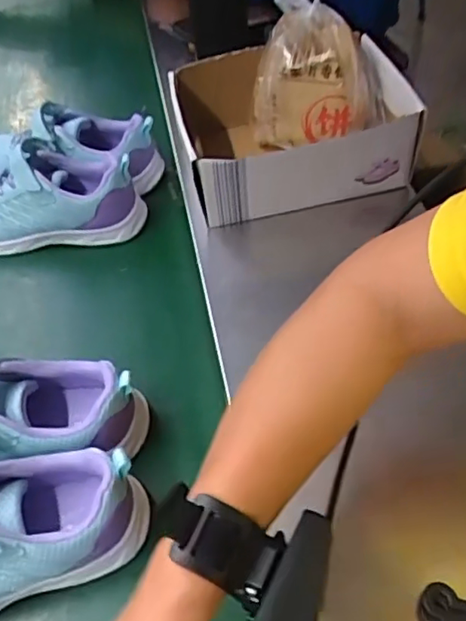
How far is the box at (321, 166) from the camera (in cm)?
64.8
